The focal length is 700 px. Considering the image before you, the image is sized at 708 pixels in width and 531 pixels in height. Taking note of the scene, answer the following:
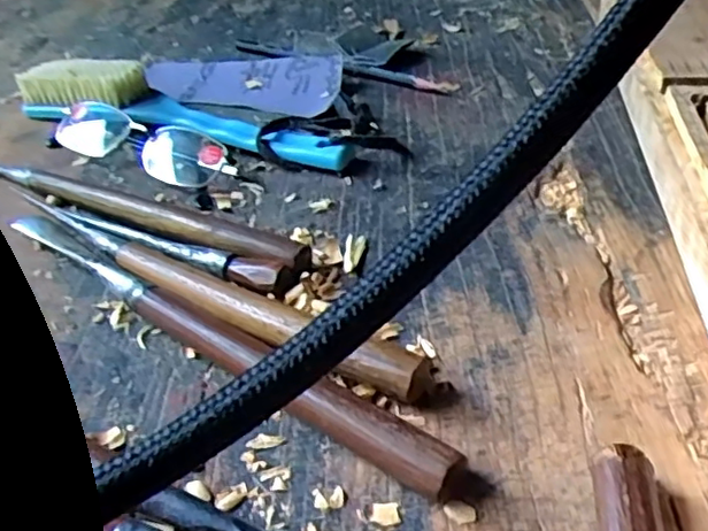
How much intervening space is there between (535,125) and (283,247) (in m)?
0.191

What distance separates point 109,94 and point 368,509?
307 millimetres

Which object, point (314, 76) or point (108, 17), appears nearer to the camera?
point (314, 76)

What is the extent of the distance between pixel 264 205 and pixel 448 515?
20.3cm

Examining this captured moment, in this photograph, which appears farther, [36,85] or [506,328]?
[36,85]

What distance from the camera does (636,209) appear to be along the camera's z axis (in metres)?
0.349

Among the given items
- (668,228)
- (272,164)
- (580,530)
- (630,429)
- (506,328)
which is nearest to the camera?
(580,530)

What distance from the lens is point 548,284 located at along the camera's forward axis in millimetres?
310

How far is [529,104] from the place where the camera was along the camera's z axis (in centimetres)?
44.9

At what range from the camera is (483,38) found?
532 mm

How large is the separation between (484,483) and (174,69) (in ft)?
1.283

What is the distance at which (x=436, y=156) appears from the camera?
1.319 ft

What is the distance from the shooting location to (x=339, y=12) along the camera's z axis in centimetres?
59.3

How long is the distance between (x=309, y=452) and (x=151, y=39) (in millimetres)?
427

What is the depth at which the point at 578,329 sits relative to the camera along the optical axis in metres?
0.289

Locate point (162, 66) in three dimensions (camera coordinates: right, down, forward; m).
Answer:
(-0.141, -0.147, 0.519)

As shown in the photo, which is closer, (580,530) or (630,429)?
(580,530)

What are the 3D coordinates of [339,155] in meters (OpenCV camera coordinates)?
(-0.008, -0.061, 0.388)

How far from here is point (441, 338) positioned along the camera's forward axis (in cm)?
28.9

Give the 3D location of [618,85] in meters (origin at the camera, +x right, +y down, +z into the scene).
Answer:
(0.168, -0.114, 0.444)

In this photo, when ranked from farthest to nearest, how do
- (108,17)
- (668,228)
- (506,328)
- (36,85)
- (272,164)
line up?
(108,17)
(36,85)
(272,164)
(668,228)
(506,328)

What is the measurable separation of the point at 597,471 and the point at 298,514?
0.097 metres

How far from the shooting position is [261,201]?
38.0 cm
